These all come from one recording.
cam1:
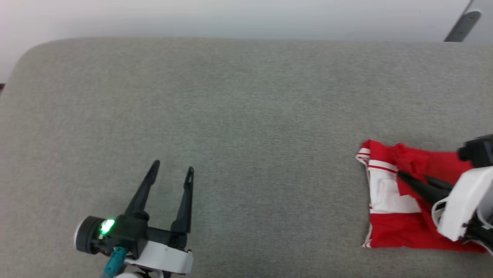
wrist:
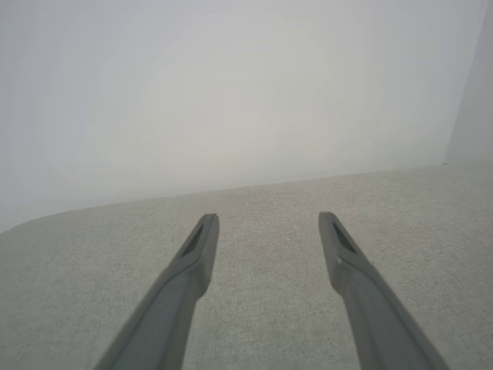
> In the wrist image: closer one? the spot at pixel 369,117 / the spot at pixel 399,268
The spot at pixel 399,268
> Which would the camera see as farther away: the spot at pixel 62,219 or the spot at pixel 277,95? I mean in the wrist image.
The spot at pixel 277,95
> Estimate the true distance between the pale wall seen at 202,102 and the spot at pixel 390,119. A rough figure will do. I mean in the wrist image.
45 cm
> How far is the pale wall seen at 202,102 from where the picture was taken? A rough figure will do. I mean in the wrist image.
52 cm
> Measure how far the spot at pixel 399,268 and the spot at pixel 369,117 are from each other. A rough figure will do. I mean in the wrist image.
45 cm
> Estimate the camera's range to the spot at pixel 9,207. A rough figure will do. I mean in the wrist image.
56 cm
